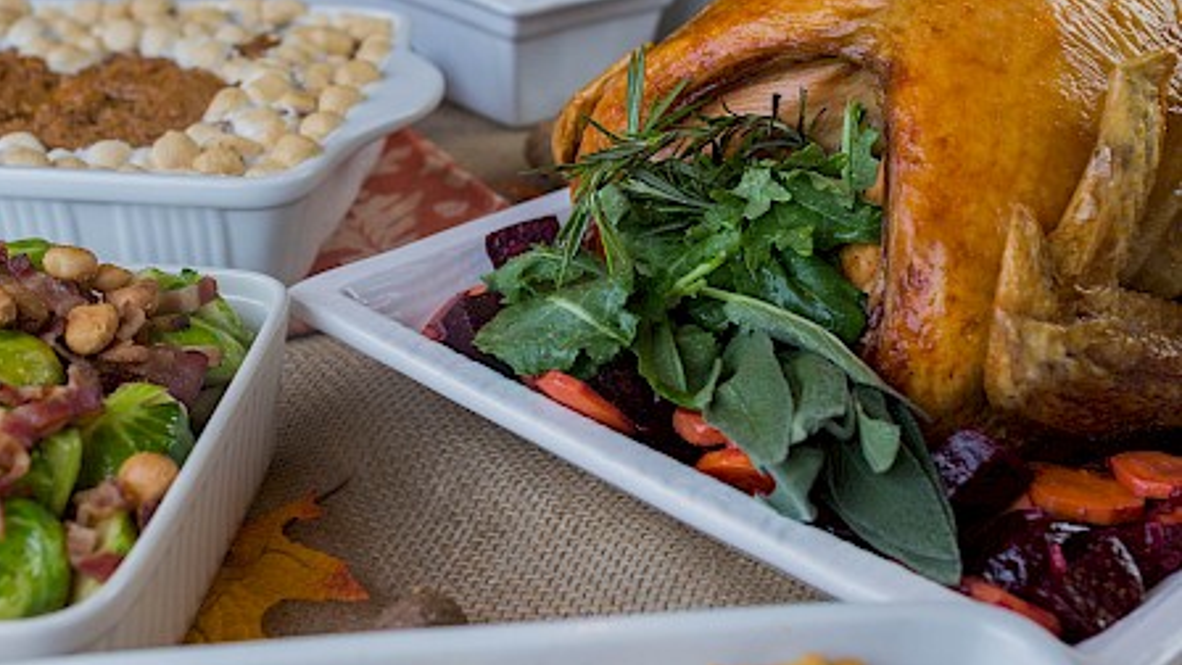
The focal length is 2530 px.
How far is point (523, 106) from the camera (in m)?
1.156
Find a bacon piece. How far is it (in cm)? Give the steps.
Location: (156, 368)
Opposite edges: (93, 360), (204, 373)
Size in pixels = sqrt((204 - 93)**2 + (373 - 360)**2) = 112 px
Actual size ~ 3.4 cm
Distance from the camera = focal length * actual size / size in pixels = 2530 * 3.4 / 112 = 76.8 cm
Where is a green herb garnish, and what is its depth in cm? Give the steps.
Location: (734, 307)
Opposite edges: (597, 154), (956, 576)
Size in pixels = sqrt((956 - 597)**2 + (576 - 154)**2) = 554 px
Actual size ~ 18.2 cm
Distance from the camera = focal length * actual size / size in pixels = 2530 * 18.2 / 554 = 83.1 cm
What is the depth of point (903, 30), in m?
0.837
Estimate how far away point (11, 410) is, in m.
0.739
